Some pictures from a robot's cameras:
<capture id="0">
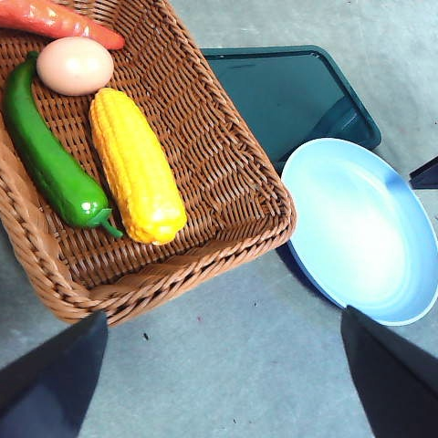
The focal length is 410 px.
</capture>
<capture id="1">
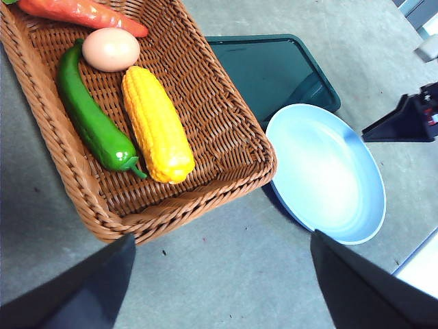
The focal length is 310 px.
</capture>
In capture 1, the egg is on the left.
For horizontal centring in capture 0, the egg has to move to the right.
